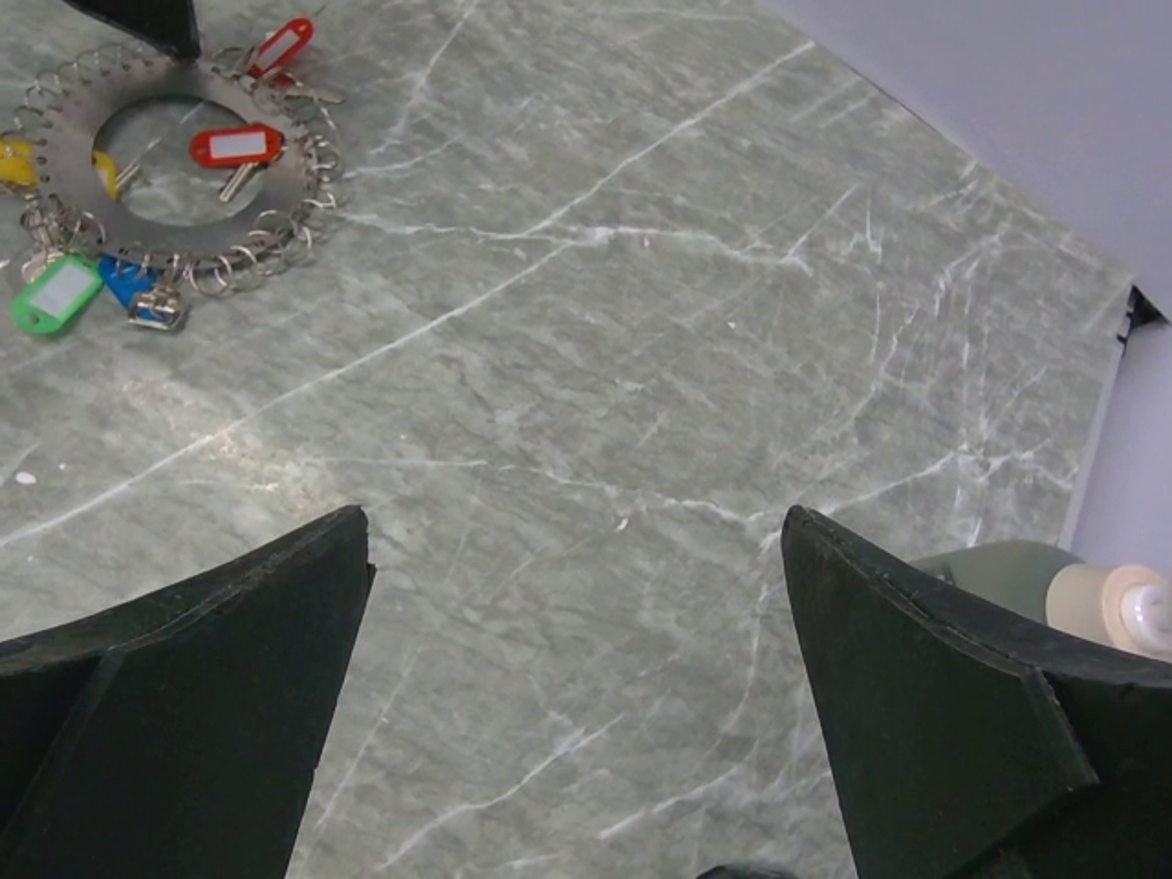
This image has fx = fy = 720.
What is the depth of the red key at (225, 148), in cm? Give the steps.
Actual size ≈ 5.0 cm
Edges: (191, 153), (283, 141)
Apparent size = √((283 - 191)² + (153 - 141)²) = 93 px
Depth = focal length · actual size / apparent size = 720 · 5.0 / 93 = 38.7 cm
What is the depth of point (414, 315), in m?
0.409
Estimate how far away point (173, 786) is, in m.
0.083
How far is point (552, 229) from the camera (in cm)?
45.1
